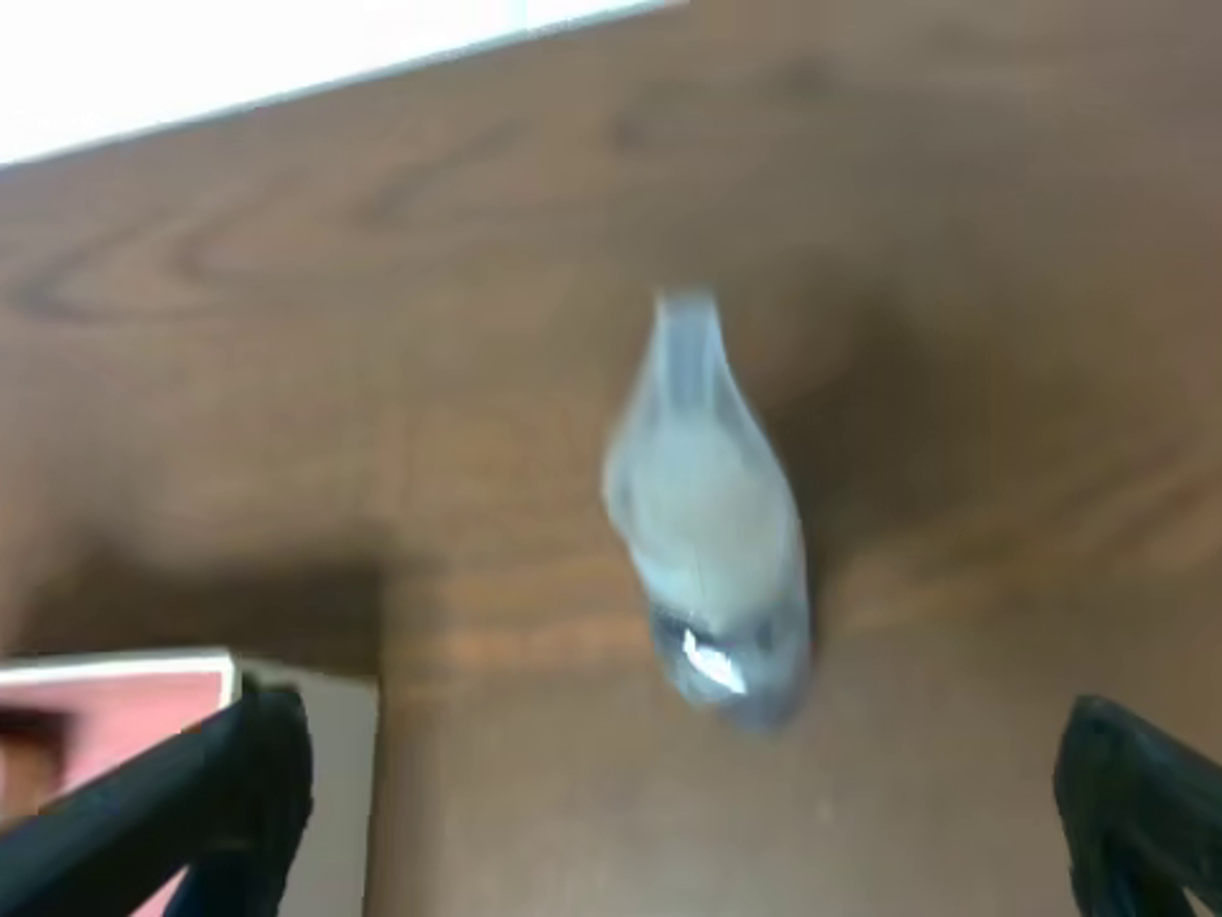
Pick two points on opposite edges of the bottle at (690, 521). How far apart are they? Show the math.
Actual size ≈ 3.7 cm
Edges: (627, 544), (788, 488)
Size in the image = √((788 − 627)² + (544 − 488)²) = 170 px
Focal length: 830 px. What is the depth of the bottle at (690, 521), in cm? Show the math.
Distance = focal length × actual size ÷ size in the image = 830 × 3.7 ÷ 170 = 18.1 cm
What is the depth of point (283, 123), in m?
0.46
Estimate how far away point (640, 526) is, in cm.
17.3
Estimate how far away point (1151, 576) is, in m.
0.30
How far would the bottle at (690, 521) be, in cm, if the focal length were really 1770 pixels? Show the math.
Distance = focal length × actual size ÷ size in the image = 1770 × 3.7 ÷ 170 = 38.5 cm
